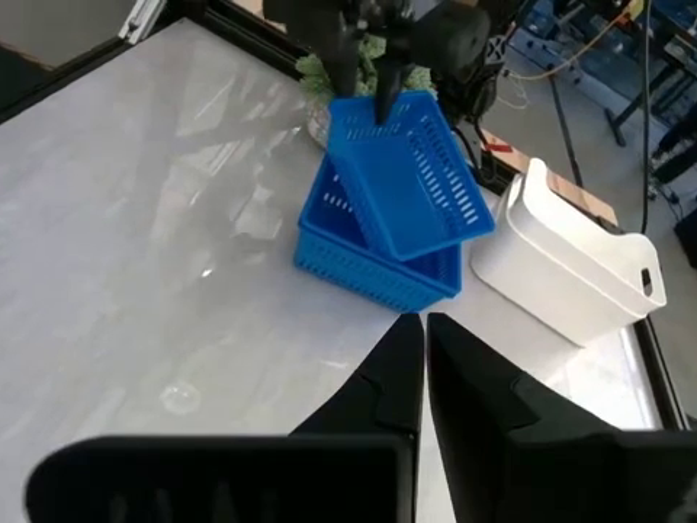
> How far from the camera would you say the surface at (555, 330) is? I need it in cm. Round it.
Maybe 53 centimeters.
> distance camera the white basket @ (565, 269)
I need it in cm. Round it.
47 centimeters from the camera.
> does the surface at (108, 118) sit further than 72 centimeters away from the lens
No.
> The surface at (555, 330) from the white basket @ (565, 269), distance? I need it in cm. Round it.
They're about 9 centimeters apart.
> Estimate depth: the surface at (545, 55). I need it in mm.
It's 3859 millimeters away.
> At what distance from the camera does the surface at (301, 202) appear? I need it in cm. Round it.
Roughly 48 centimeters.
